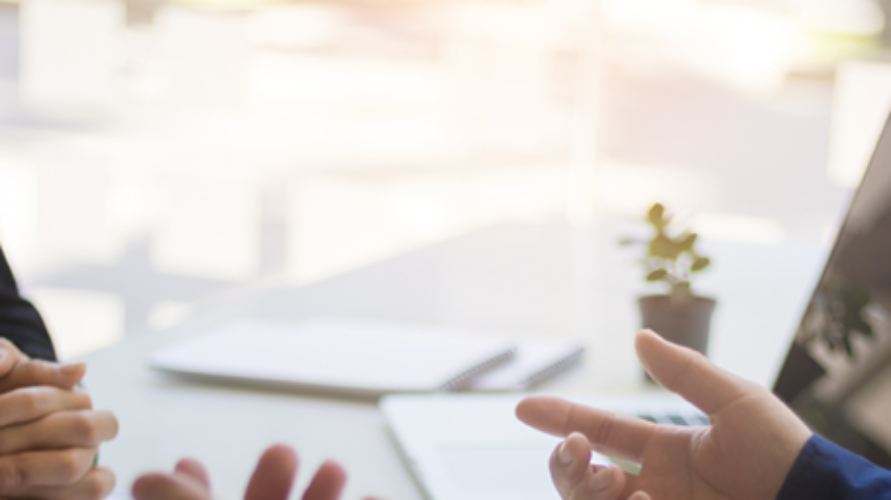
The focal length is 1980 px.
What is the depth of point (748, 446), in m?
0.825
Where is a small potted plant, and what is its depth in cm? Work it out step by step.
Pixel: (674, 283)
Edge pixels: (656, 204), (687, 346)
Apparent span = sqrt((687 - 656)^2 + (346 - 204)^2) = 145 px
Actual span ≈ 9.1 cm
Distance from the camera = focal length * actual span / apparent span = 1980 * 9.1 / 145 = 124.3 cm
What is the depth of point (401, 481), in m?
1.028
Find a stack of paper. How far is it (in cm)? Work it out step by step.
Pixel: (364, 359)
Edge pixels: (156, 355), (576, 359)
Apparent span = sqrt((576 - 156)^2 + (359 - 355)^2) = 420 px
Actual span ≈ 26.8 cm
Distance from the camera = focal length * actual span / apparent span = 1980 * 26.8 / 420 = 126.3 cm
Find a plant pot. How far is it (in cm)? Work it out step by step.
Pixel: (680, 320)
Edge pixels: (638, 306), (709, 330)
Apparent span = sqrt((709 - 638)^2 + (330 - 306)^2) = 75 px
Actual span ≈ 4.7 cm
Distance from the camera = focal length * actual span / apparent span = 1980 * 4.7 / 75 = 124.1 cm
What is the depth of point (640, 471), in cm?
86.3
